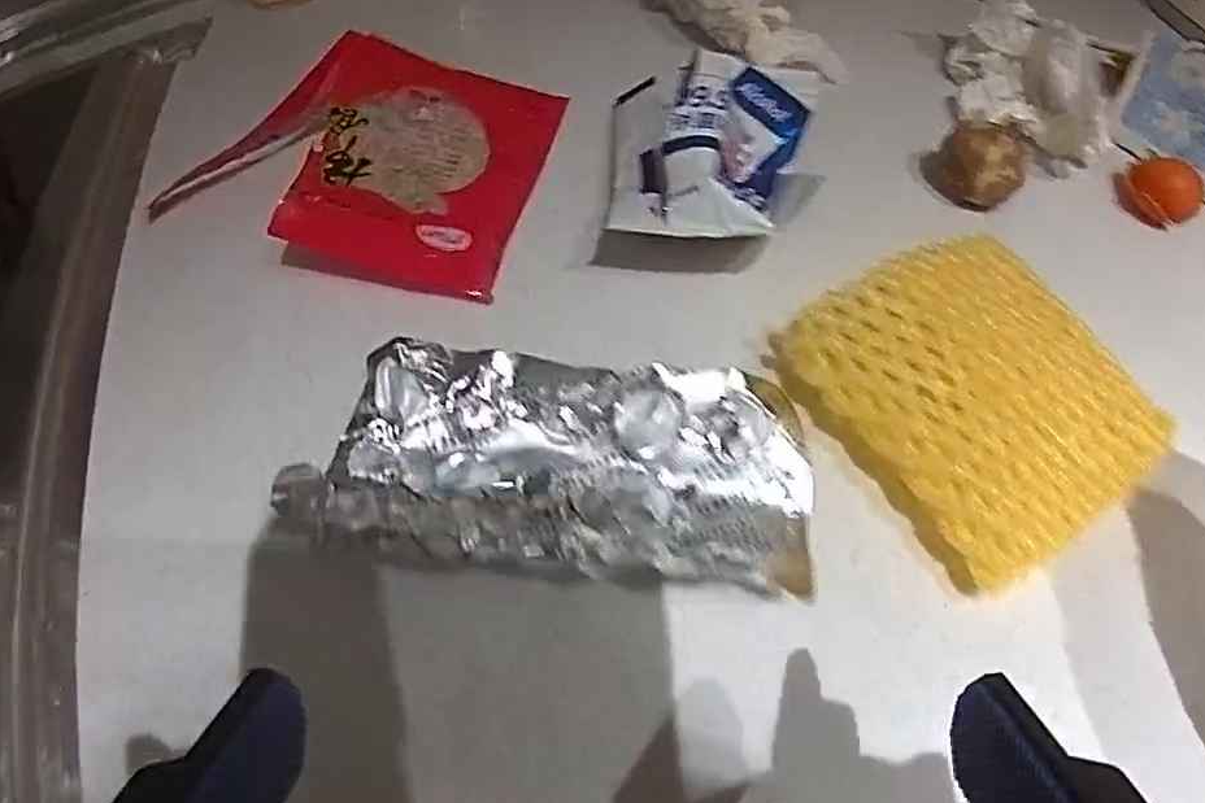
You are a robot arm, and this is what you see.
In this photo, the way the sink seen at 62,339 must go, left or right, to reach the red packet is right.
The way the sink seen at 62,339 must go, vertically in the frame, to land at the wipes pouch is up.
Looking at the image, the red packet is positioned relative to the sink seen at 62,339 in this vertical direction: up.
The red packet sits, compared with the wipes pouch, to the left in the photo.
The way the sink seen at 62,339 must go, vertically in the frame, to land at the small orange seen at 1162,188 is up.
